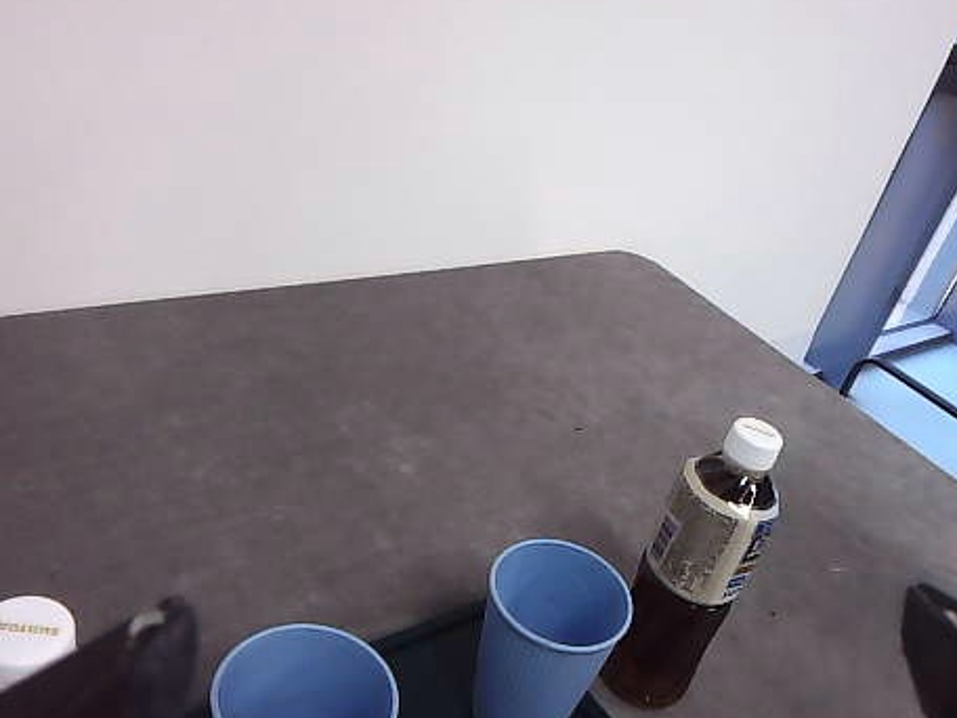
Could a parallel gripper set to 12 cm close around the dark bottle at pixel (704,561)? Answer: yes
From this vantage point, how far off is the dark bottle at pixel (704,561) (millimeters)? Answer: ~571 mm
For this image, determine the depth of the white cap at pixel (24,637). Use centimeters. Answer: ~30.5 cm
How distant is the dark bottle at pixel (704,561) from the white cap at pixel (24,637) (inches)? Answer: ~14.6 in
